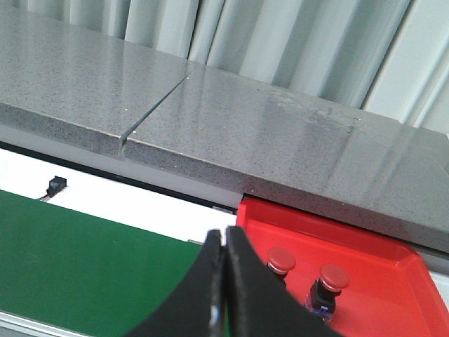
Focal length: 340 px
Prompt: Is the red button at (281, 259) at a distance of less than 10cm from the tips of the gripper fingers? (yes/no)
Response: no

